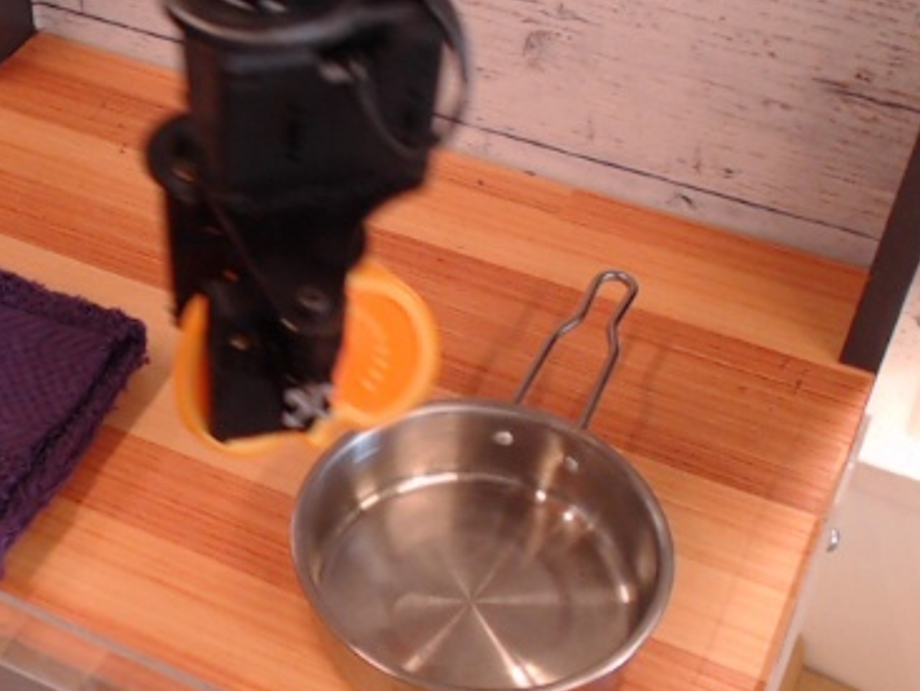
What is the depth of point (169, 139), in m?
0.353
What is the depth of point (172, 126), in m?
0.355
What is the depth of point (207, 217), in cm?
36.4
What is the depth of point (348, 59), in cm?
29.8
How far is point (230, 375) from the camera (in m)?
0.328
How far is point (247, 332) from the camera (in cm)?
31.9
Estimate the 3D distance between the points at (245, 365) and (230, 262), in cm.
5.7
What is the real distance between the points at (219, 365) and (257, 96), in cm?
6.1
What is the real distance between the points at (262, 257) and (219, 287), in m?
0.019
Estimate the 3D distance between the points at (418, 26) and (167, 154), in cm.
7.8
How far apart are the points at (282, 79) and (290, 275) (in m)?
0.038
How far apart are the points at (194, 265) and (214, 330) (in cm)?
5.0
